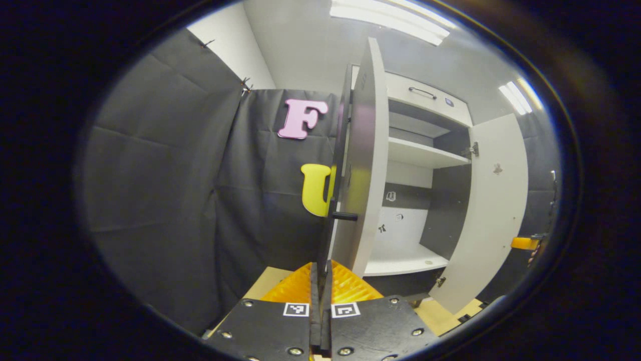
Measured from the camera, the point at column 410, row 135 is 67 centimetres away.
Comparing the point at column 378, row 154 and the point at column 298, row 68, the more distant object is the point at column 298, row 68.
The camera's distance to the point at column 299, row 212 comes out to 87 centimetres.
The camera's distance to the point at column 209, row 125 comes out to 66 centimetres.
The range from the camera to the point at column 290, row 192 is 87 centimetres.
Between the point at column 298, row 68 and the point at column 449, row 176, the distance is 266 centimetres.
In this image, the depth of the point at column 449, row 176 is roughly 53 centimetres.
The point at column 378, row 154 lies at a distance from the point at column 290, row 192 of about 77 centimetres.
